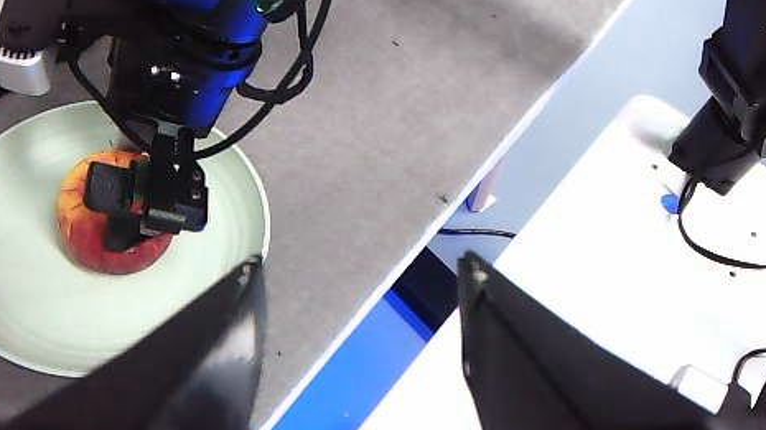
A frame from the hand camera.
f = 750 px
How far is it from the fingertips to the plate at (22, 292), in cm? 40.7 cm
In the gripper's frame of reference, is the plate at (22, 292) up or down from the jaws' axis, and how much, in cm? 18.7 cm down
